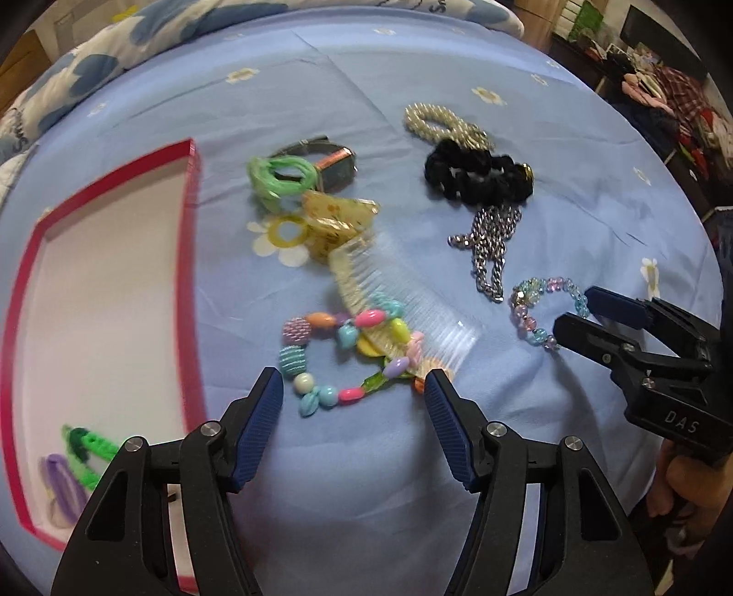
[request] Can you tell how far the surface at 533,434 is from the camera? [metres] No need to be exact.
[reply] 0.11
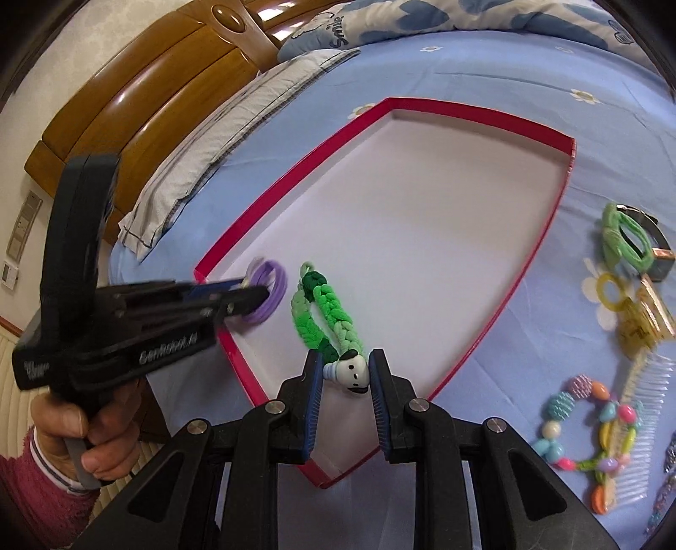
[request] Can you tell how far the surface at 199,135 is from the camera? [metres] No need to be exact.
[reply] 0.46
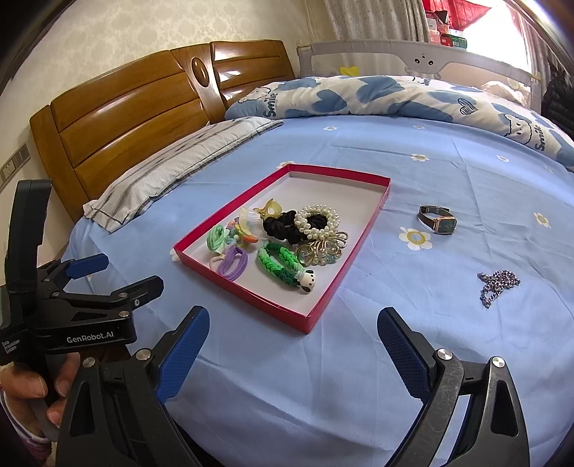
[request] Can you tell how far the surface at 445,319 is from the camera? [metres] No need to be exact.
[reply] 0.16
